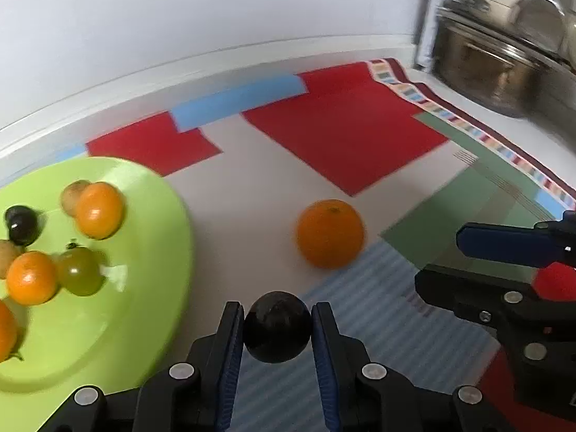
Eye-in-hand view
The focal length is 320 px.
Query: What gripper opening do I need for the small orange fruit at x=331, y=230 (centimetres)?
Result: 3.9
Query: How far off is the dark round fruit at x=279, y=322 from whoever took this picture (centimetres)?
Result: 11.0
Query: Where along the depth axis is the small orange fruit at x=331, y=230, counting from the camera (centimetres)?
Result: 17.1
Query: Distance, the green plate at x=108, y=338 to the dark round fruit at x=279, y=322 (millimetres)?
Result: 95
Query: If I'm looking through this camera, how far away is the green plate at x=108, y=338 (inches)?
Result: 5.5
